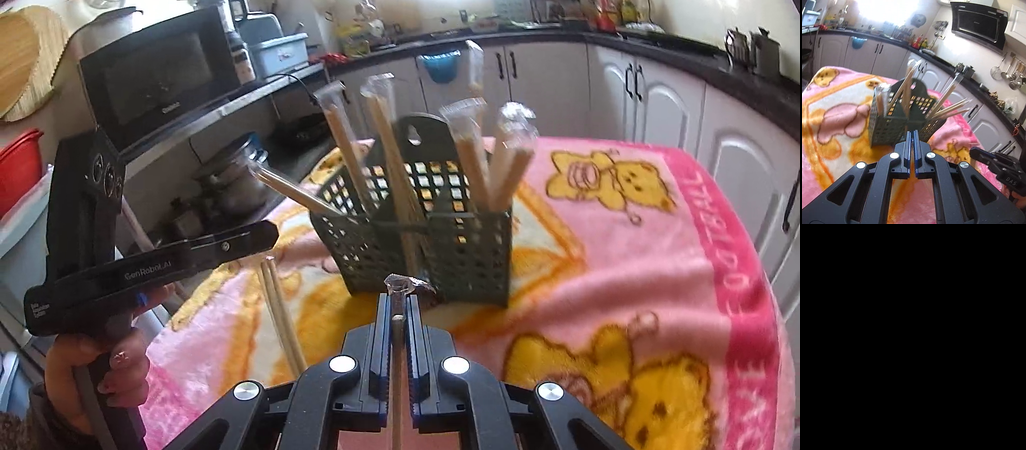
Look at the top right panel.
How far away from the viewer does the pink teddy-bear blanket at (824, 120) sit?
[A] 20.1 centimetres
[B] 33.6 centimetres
[A] 20.1 centimetres
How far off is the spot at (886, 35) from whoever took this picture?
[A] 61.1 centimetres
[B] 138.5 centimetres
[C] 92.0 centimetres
[B] 138.5 centimetres
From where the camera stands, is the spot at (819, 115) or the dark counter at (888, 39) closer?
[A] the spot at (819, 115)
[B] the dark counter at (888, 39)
[A] the spot at (819, 115)
